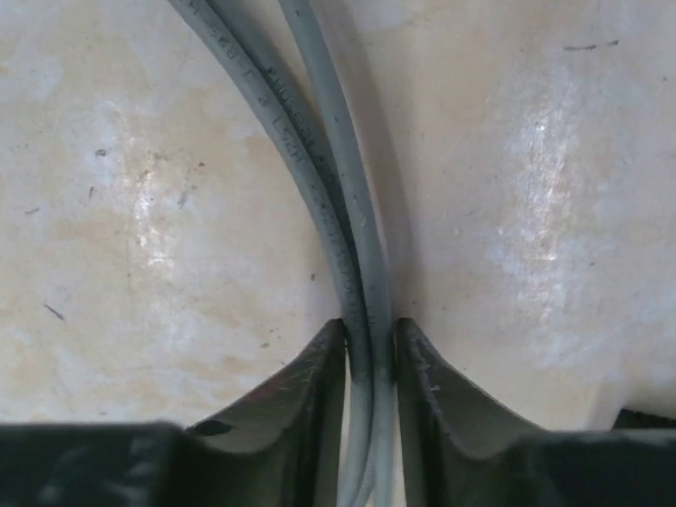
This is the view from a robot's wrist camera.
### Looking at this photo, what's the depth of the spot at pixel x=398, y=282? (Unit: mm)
145

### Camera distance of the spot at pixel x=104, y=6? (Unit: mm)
128

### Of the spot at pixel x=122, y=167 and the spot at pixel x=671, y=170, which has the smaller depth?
spot at pixel x=671, y=170

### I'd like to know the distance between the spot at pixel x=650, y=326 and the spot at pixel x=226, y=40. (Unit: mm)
139

